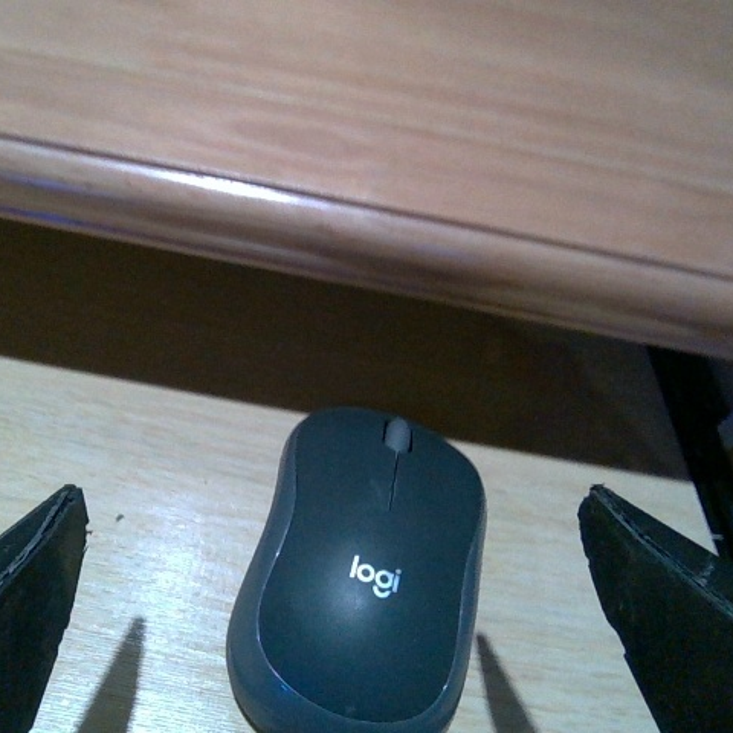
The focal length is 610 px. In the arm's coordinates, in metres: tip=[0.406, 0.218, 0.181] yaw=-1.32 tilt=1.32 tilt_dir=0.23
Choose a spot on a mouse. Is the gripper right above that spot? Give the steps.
Mouse: at (362, 587)
Spot straight below the gripper: (292, 620)
Gap right in the image: about 0.015 m
Gap up in the image: about 0.006 m
Image right, in the arm's axes = (cos(yaw), sin(yaw)) = (cos(-1.32), sin(-1.32)) = (0.248, -0.969)
Image up, in the arm's axes = (-sin(yaw), cos(yaw)) = (0.969, 0.248)
Move = gap right * image right + gap up * image up = 0.015 * (0.248, -0.969) + 0.006 * (0.969, 0.248) = (0.010, -0.013) m
Target = tip + move = (0.406, 0.218) + (0.010, -0.013) = (0.416, 0.205) m
Distance to move = sqrt(0.010^2 + (-0.013)^2) = 0.016 m
Lined up (within 0.02 m)? 0.016 < 0.02, so yes
